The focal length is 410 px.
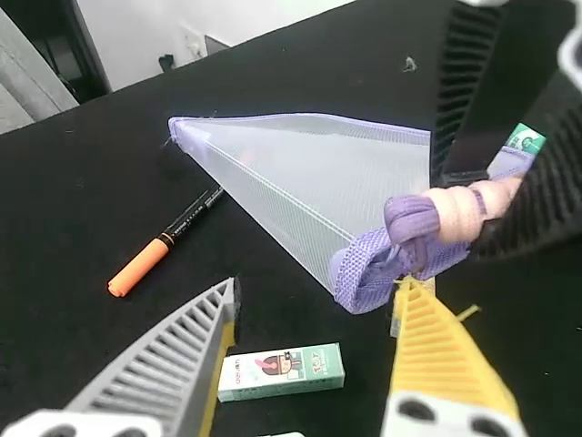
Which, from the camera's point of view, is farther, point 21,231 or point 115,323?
point 21,231

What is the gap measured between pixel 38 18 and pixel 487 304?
4.880 ft

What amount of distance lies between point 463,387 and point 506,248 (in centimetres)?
4.3

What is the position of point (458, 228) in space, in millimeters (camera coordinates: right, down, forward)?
(50, 4, 116)

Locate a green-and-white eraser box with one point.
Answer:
(280, 371)

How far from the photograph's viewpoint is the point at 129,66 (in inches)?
58.62

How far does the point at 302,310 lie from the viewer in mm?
232

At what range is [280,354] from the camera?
201 millimetres

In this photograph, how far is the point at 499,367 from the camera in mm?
201

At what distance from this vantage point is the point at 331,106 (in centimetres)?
37.7

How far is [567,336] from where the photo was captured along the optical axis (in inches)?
8.18

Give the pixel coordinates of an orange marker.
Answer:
(164, 245)

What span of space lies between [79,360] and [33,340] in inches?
1.33

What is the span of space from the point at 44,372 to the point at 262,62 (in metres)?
0.352

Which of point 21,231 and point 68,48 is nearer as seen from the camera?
point 21,231

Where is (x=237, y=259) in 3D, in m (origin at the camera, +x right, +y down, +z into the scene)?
(-0.027, 0.029, 0.261)

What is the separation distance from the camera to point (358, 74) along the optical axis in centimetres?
41.1

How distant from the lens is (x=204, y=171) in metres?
0.326
